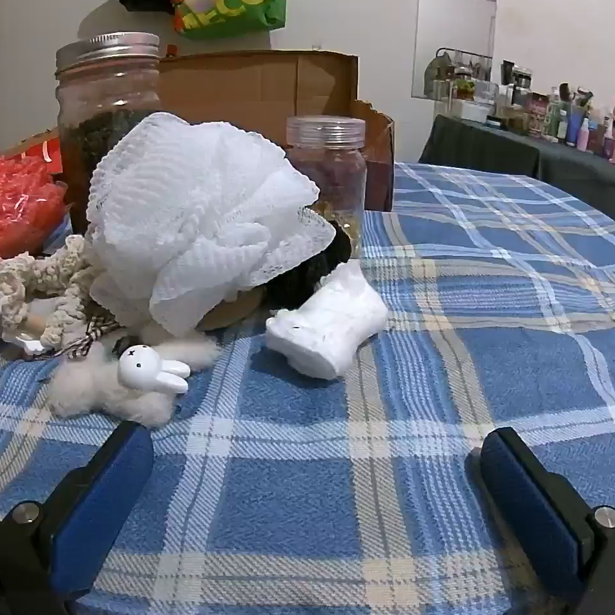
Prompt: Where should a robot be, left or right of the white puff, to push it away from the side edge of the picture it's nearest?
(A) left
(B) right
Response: A

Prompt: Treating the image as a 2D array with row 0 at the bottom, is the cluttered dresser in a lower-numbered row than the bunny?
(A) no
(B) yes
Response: A

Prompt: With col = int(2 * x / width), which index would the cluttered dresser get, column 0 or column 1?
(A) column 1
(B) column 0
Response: A

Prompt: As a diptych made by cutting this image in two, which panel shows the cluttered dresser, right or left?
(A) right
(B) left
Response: A

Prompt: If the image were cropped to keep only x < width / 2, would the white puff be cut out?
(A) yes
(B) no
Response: B

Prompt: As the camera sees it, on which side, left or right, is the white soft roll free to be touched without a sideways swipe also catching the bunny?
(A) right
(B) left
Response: A

